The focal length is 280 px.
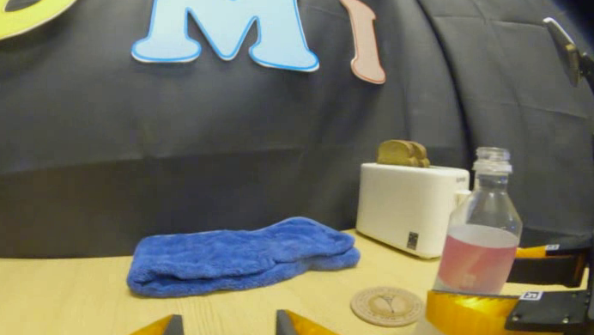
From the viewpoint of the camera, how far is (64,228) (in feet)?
1.10

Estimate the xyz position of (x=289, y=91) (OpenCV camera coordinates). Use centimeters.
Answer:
(-0.9, -17.9, 55.4)

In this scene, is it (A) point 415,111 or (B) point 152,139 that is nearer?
(B) point 152,139

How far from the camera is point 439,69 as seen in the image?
762 millimetres

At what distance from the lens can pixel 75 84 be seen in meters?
0.34

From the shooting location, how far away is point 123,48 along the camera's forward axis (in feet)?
1.26

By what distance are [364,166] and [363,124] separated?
134 mm

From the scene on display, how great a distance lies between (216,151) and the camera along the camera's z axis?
0.48m

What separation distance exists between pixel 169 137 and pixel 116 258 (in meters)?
0.27

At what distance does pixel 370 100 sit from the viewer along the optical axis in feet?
2.21

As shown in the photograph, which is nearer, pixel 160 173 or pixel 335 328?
pixel 335 328

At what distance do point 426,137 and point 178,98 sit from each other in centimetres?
67.4

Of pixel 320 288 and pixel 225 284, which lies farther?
pixel 320 288

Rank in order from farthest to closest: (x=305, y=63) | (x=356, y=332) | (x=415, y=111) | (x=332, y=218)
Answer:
(x=415, y=111)
(x=332, y=218)
(x=305, y=63)
(x=356, y=332)

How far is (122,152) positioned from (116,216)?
130 mm

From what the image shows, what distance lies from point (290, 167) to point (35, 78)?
542 mm

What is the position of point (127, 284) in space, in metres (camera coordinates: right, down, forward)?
(-0.210, 0.169, 0.268)

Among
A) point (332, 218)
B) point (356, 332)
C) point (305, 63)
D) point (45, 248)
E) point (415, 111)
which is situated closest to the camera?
point (356, 332)

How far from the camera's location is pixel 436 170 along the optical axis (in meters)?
0.44

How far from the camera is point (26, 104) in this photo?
289mm

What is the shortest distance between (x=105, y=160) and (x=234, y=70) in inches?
12.02

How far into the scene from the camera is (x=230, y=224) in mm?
500

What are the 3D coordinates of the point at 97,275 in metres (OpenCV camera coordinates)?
(-0.298, 0.185, 0.304)
